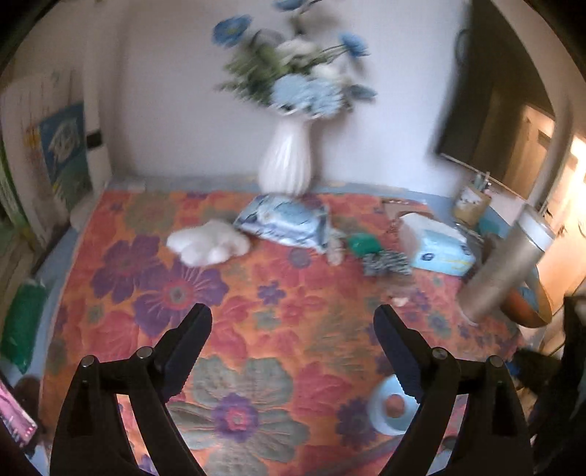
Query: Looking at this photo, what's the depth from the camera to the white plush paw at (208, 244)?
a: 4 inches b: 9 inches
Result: b
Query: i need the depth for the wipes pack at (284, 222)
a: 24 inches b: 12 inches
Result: b
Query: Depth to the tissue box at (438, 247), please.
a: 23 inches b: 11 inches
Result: b
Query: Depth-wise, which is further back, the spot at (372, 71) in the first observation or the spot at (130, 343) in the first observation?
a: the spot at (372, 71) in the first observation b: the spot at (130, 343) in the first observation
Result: a
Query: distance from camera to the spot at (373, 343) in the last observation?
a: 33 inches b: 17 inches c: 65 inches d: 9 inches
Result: d
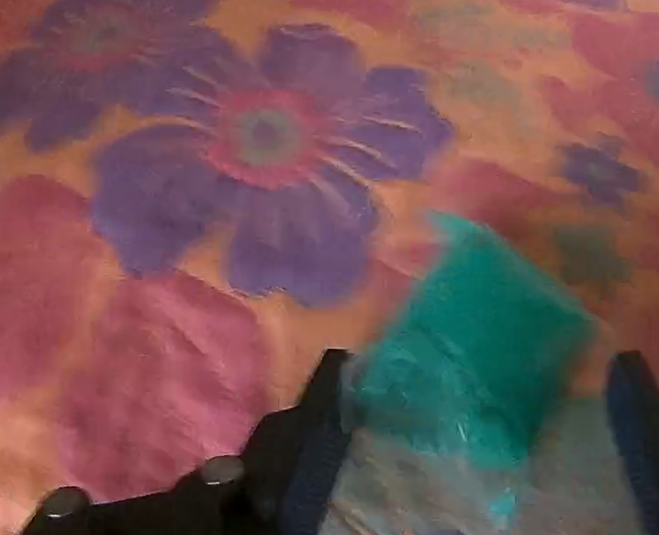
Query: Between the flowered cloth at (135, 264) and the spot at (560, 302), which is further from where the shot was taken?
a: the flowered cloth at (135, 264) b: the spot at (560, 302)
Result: a
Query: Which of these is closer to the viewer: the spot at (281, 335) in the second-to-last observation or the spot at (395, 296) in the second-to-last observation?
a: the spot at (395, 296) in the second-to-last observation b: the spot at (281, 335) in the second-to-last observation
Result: b
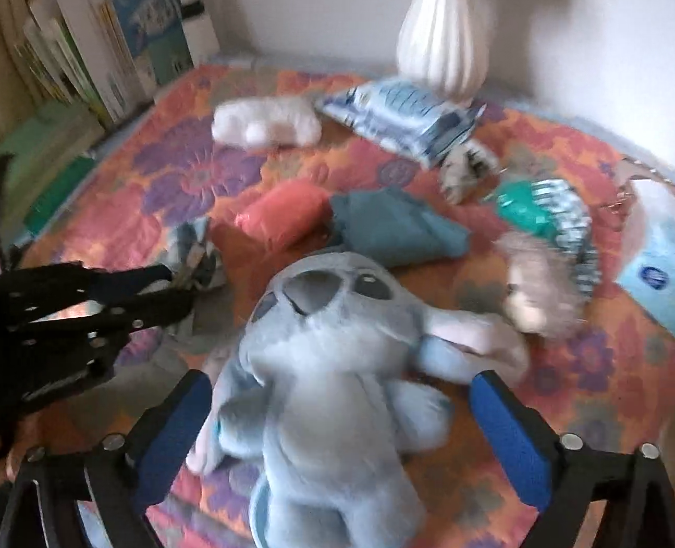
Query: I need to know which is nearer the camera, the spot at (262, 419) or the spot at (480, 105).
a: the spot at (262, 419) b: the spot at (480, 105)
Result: a
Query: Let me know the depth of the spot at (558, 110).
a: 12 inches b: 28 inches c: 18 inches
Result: a
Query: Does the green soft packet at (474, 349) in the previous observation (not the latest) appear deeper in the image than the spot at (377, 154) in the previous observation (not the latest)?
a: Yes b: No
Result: b
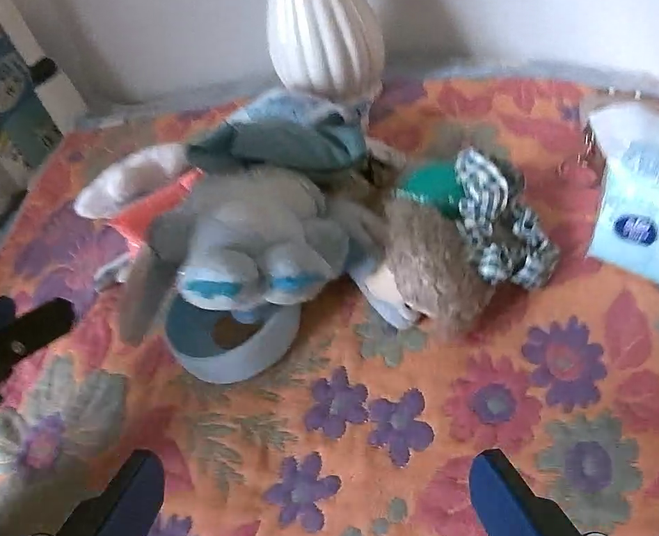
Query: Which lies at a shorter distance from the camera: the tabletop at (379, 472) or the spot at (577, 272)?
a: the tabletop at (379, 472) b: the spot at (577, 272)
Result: a
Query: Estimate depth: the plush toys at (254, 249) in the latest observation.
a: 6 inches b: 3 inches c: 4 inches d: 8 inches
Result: a
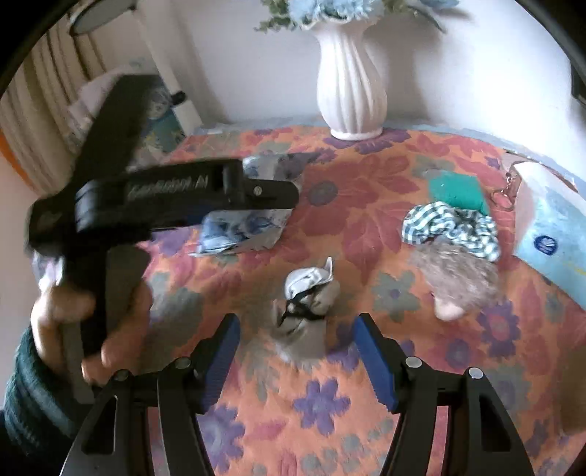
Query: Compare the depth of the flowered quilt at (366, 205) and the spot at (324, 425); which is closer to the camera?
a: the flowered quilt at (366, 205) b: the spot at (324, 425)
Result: b
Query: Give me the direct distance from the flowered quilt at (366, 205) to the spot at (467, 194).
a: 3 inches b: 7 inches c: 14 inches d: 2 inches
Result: a
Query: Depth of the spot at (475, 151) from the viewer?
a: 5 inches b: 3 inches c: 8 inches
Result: c
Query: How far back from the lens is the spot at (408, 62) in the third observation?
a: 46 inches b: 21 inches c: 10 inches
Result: c
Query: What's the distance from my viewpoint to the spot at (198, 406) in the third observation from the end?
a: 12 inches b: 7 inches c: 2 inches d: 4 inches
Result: d
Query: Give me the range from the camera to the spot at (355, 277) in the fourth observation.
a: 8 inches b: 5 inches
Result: a
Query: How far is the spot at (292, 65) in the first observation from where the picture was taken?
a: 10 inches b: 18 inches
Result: a
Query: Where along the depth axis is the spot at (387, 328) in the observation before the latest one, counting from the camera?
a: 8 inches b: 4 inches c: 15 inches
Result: a
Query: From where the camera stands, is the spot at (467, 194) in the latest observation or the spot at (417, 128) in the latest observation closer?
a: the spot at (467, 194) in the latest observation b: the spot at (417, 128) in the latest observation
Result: a
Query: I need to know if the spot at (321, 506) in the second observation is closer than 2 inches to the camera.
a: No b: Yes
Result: a
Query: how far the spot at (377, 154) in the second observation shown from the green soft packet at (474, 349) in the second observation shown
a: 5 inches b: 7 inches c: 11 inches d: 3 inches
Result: d
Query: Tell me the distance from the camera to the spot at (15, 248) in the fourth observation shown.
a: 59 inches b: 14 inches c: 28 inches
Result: b
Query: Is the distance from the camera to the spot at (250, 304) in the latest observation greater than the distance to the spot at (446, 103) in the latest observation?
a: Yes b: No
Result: b
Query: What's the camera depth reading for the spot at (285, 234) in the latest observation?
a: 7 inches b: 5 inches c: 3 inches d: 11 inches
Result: a
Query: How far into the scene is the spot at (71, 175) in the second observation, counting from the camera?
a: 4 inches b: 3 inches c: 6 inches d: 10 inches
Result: c
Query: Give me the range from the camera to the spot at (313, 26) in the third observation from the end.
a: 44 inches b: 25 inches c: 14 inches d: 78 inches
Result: c
